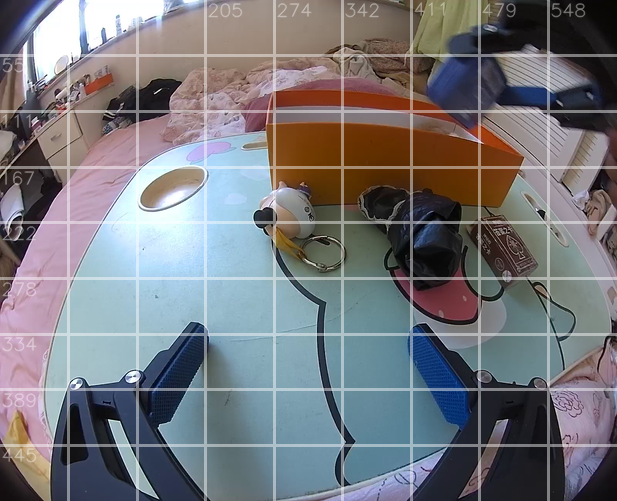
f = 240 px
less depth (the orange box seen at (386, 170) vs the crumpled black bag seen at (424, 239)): The crumpled black bag
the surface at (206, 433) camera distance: 8.4 cm
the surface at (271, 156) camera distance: 14.7 cm
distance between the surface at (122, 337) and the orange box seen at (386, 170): 21.4 cm
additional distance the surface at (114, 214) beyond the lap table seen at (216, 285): 5.0 cm
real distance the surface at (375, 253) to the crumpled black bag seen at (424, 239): 5.4 cm
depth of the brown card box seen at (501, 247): 13.1 cm
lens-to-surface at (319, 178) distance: 16.4 cm
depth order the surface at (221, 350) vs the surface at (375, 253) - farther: The surface at (375, 253)
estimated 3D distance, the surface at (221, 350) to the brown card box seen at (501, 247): 19.6 cm
